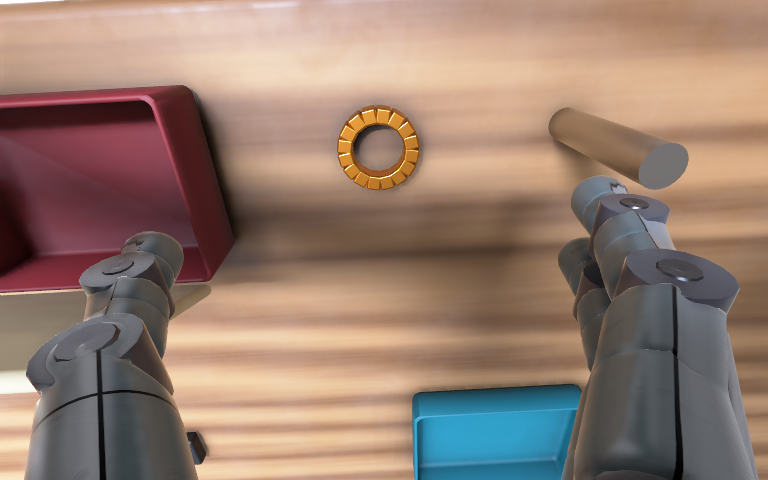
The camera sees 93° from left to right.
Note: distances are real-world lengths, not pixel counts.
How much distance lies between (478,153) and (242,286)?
7.89 inches

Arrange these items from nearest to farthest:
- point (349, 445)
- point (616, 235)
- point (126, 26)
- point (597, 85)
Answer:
point (616, 235) < point (126, 26) < point (597, 85) < point (349, 445)

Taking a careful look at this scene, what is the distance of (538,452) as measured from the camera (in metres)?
0.394

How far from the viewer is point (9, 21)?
0.198m

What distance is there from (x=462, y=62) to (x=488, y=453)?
1.258ft

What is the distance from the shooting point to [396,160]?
9.46 inches

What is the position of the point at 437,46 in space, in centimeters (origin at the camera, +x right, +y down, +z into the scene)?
(3.1, -11.0, 20.9)

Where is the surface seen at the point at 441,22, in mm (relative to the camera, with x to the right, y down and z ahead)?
(32, -121, 204)

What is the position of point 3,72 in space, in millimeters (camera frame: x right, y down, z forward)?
(-218, -96, 210)

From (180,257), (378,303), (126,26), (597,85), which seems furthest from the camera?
(378,303)

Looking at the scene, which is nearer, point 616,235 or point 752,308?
point 616,235

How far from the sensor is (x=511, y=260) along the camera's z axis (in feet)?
0.918

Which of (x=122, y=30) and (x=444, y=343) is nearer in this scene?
(x=122, y=30)

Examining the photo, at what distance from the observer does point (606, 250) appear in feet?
0.287

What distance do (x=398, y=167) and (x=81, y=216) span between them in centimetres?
21.8

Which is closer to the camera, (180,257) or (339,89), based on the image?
(180,257)

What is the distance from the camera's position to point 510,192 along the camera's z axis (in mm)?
253

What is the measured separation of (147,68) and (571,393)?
0.409 meters

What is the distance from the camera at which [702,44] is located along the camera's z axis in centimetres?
21.2

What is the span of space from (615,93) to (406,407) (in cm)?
31.1

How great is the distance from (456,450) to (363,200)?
0.299 meters

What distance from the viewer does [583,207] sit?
11.2cm

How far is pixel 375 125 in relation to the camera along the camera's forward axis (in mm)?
229
